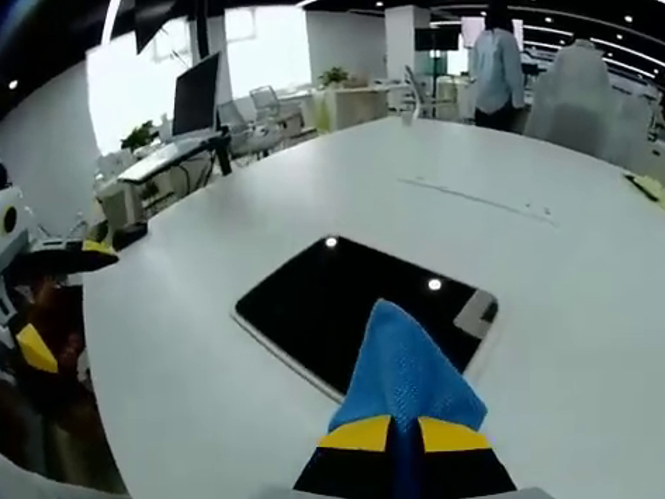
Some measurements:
Question: how far away is the point at (156,428) from the camera in this shot
Use inches. Return JSON.
Answer: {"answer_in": 7.8}

Question: Check if the point at (238,311) is closer to camera than the point at (446,45). Return JSON.
Answer: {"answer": true}

Question: The point at (429,35) nearer to the lens than the point at (429,187)? Return JSON.
Answer: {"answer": false}

Question: i need the depth for the point at (370,151)
Use inches. Return JSON.
Answer: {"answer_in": 28.4}

Question: Could you work out the distance between the point at (563,235) and the point at (238,311), in inches? Return JSON.
Answer: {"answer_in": 16.9}

Question: depth of the point at (563,235)
Use inches. Return JSON.
Answer: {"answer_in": 12.7}

Question: What's the straight distance from the point at (429,35) over to the point at (370,151), in inches? Return JSON.
Answer: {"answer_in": 146.0}

